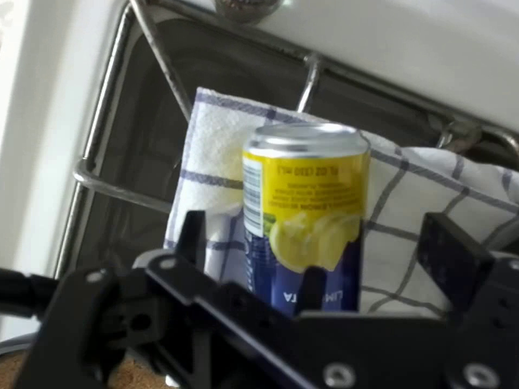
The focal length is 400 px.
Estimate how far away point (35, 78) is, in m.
0.231
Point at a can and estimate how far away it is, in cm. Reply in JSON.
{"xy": [306, 160], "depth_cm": 16.8}
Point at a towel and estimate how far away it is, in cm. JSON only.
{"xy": [426, 180], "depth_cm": 21.8}
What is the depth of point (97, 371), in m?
0.079
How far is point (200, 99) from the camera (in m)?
0.194
